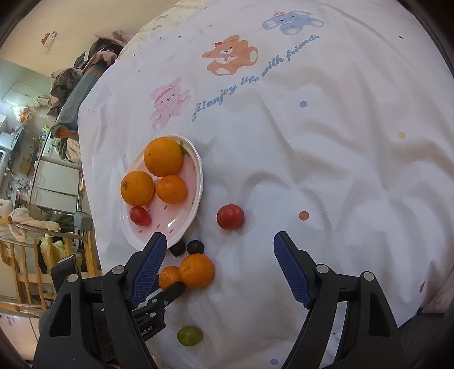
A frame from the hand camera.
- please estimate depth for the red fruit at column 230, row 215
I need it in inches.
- 7.3 inches
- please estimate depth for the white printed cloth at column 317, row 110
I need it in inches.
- 6.6 inches
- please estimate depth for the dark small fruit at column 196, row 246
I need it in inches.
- 8.6 inches
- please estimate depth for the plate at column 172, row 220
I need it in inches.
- 10.2 inches
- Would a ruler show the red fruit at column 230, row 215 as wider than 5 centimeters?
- no
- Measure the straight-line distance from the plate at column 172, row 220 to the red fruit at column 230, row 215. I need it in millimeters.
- 113 millimeters
